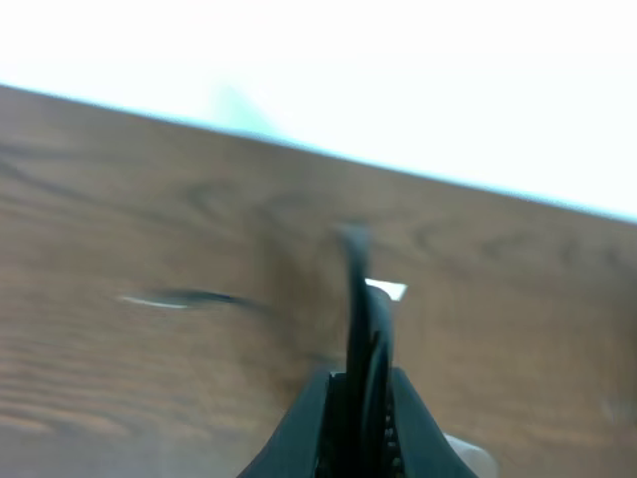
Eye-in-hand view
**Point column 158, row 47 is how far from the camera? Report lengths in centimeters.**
44.8

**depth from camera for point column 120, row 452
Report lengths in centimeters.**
40.0

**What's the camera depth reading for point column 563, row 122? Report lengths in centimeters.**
48.9

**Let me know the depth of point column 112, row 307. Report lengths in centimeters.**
44.9

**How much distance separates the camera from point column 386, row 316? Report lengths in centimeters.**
51.1

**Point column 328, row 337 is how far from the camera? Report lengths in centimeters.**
48.4

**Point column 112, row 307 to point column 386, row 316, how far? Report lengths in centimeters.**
29.4

